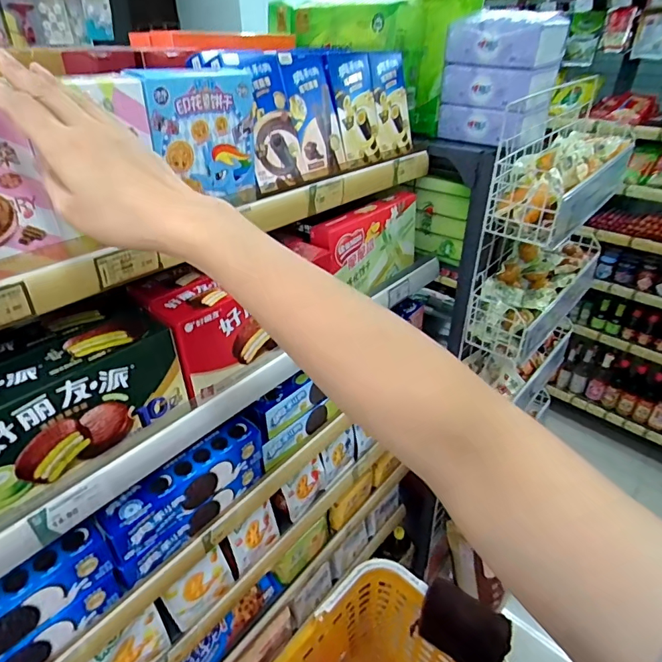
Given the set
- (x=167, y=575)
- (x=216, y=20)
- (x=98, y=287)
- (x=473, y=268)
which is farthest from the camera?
(x=216, y=20)

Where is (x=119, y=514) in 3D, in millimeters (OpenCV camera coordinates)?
(-239, 207, 500)

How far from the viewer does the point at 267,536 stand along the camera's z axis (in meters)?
0.740

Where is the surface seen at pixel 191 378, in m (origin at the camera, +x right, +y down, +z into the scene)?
(-0.154, 0.052, 0.491)

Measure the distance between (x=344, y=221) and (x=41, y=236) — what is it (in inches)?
14.80

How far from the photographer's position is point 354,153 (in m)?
0.634

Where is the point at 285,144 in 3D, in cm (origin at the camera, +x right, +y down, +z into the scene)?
(-5.6, -22.7, 53.9)

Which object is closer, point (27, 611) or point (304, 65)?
point (27, 611)

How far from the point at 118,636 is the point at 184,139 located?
0.596 metres

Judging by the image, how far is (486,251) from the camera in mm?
771

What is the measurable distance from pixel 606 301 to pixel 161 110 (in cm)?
182.8

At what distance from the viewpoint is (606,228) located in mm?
1585

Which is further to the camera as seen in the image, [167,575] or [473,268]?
[473,268]

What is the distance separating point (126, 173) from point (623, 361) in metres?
2.128

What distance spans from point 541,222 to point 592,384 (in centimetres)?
162.2

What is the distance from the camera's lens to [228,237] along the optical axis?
26.6cm

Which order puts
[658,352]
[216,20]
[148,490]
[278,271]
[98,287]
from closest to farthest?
[278,271] < [98,287] < [148,490] < [658,352] < [216,20]

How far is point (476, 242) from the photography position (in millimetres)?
733

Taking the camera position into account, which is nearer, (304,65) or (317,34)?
(304,65)

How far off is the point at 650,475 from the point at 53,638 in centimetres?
224.5

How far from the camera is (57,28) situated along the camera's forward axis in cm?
167.9

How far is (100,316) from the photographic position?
1.527 ft

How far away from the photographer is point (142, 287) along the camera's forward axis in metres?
0.512
